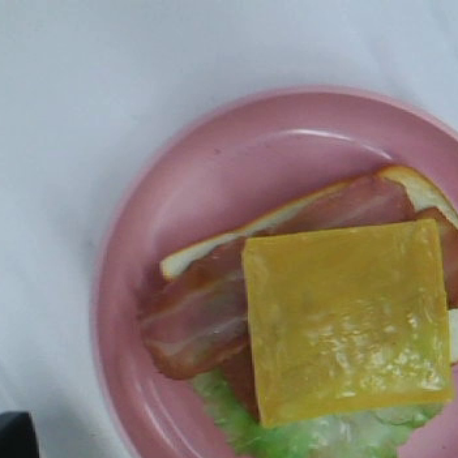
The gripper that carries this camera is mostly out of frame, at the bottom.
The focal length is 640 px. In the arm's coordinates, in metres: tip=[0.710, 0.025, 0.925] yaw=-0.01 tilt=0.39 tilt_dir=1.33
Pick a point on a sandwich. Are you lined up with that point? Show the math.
Sandwich: at (319, 322)
Going straight down, the gripper lands at: (232, 364)
Offset right in the picture ≈ 0.037 m
Offset up in the picture ≈ 0.018 m
Picture right, in the arm's axes = (cos(yaw), sin(yaw)) = (cos(-0.01), sin(-0.01)) = (1.000, -0.010)
Picture up, in the arm's axes = (-sin(yaw), cos(yaw)) = (0.010, 1.000)
Move = offset right × picture right + offset up × picture up = 0.037 × (1.000, -0.010) + 0.018 × (0.010, 1.000) = (0.037, 0.018) m
Target = tip + move = (0.710, 0.025) + (0.037, 0.018) = (0.747, 0.043) m
Length of the move = √(0.037² + 0.018²) = 0.041 m
Lined up (within 0.02 m)? 0.041 ≥ 0.02, so no
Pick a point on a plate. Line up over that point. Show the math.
Plate: at (264, 150)
Going straight down, the gripper lands at: (232, 364)
Offset right in the picture ≈ 0.015 m
Offset up in the picture ≈ 0.099 m
Picture right, in the arm's axes = (cos(yaw), sin(yaw)) = (cos(-0.01), sin(-0.01)) = (1.000, -0.010)
Picture up, in the arm's axes = (-sin(yaw), cos(yaw)) = (0.010, 1.000)
Move = offset right × picture right + offset up × picture up = 0.015 × (1.000, -0.010) + 0.099 × (0.010, 1.000) = (0.016, 0.099) m
Target = tip + move = (0.710, 0.025) + (0.016, 0.099) = (0.726, 0.124) m
Length of the move = √(0.016² + 0.099²) = 0.100 m
Already lined up (within 0.02 m)? 0.100 ≥ 0.02, so no
